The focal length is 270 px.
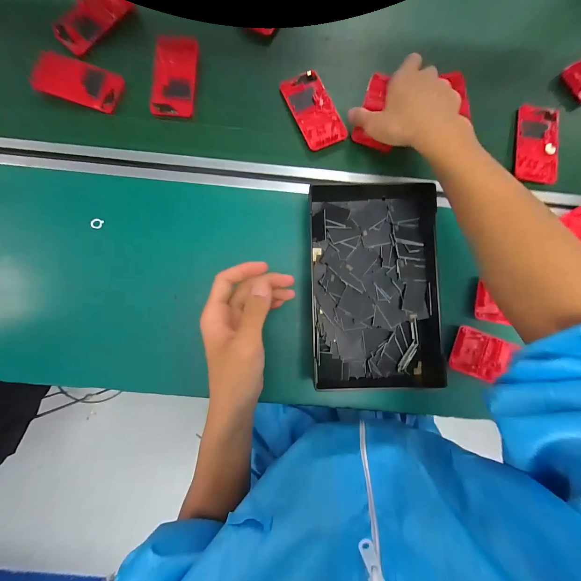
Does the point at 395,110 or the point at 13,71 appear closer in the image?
the point at 395,110

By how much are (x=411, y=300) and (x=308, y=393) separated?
0.619ft

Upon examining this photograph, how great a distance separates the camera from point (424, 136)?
298mm

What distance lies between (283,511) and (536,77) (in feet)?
2.263

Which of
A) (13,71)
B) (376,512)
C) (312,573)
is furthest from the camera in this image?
(13,71)

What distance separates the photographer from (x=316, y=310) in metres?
0.340

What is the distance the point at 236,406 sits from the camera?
0.245 meters

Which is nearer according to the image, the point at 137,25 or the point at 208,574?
the point at 208,574

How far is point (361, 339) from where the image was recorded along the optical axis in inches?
13.46

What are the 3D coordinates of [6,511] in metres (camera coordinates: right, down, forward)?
(-1.075, 0.836, 1.009)

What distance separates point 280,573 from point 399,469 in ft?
0.419

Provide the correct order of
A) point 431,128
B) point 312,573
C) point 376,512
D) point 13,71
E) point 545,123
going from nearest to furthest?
point 312,573 < point 376,512 < point 431,128 < point 545,123 < point 13,71

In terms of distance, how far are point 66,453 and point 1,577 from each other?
0.407m

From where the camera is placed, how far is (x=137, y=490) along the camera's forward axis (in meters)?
1.407

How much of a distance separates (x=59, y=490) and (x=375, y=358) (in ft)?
5.184

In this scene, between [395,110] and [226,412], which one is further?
[395,110]

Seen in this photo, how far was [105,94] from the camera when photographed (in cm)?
39.4

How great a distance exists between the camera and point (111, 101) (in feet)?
1.304

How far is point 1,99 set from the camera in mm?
460

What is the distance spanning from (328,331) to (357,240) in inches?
5.09

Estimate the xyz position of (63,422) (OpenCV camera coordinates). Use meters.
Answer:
(-0.971, 0.565, 1.139)

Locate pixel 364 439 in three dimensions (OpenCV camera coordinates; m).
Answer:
(0.081, 0.163, 0.292)

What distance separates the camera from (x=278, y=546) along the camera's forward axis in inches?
8.87
